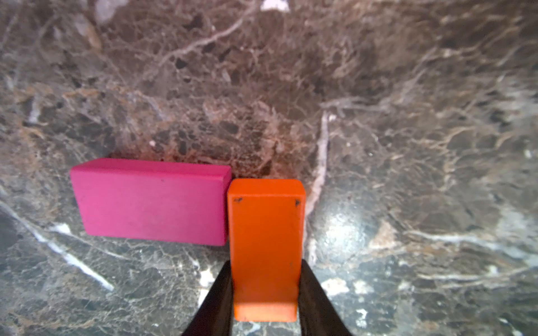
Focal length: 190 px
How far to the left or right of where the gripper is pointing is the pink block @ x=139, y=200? 1.9 inches to the left.
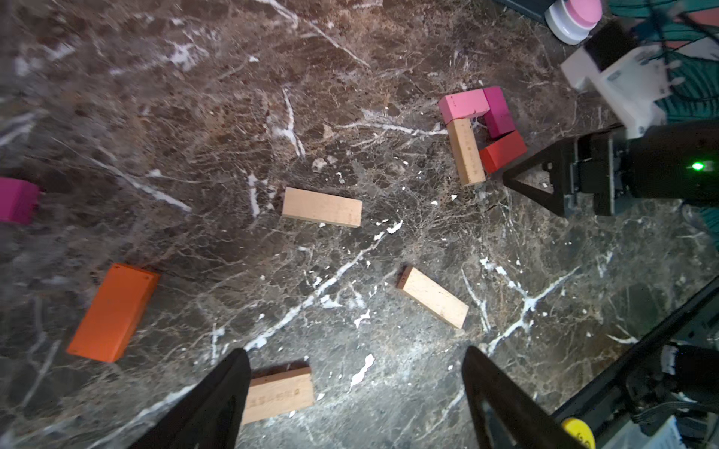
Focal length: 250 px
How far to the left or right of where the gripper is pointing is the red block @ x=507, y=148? 7.7 inches to the right.
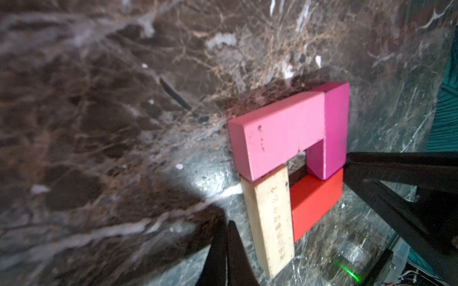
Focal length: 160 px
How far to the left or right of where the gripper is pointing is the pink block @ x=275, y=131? 1.0 inches to the right.
